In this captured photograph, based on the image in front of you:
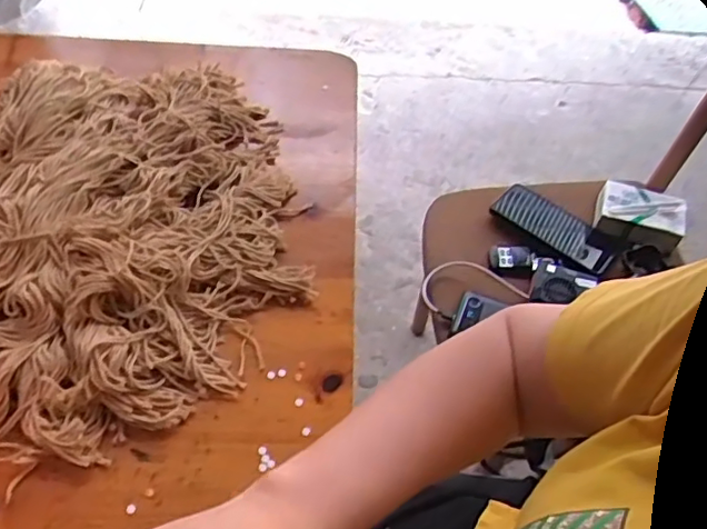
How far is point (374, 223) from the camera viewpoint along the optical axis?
1.343 m

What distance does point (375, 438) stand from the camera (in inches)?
13.55

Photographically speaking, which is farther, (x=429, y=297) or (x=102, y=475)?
(x=429, y=297)

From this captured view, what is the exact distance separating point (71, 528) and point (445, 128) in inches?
49.49

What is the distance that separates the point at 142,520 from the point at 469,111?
4.203 feet

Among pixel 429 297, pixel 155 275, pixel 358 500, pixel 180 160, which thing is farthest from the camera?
pixel 429 297

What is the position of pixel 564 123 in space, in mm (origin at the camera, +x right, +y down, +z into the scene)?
(495, -331, 1521)

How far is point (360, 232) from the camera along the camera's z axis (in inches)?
52.31

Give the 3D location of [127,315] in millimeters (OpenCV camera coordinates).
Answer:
(-151, 34, 434)

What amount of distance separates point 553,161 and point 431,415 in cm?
125.3

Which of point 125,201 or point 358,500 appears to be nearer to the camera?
point 358,500

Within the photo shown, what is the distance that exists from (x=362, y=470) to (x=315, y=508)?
0.113ft

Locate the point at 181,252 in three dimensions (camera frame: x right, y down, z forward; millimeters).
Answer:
(-122, -8, 462)

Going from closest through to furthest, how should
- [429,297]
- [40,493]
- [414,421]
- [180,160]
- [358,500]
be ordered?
[358,500], [414,421], [40,493], [180,160], [429,297]

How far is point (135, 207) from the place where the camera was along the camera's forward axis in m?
0.464

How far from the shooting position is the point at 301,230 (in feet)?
1.655

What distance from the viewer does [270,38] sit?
1.708 meters

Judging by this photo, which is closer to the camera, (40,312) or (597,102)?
(40,312)

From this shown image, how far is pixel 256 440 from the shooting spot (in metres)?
0.426

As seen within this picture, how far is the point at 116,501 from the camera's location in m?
0.400

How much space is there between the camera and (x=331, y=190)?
20.75 inches

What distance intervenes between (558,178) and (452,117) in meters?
0.291

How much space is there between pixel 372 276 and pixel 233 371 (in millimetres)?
846
